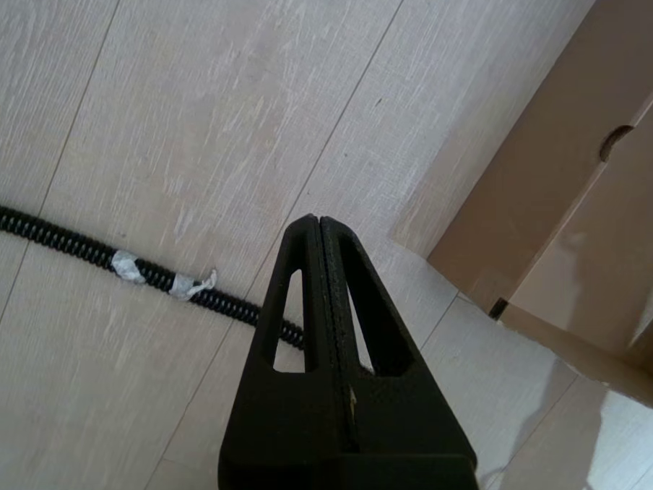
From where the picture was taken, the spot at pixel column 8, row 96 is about 36 centimetres away.
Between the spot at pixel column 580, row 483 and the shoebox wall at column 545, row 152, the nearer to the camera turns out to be the shoebox wall at column 545, row 152.
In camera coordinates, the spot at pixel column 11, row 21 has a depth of 34 centimetres.
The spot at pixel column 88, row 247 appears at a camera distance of 41 centimetres.
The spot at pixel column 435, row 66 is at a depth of 43 centimetres.
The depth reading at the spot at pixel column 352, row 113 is 42 centimetres.
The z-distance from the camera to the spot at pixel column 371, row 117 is 43 centimetres.
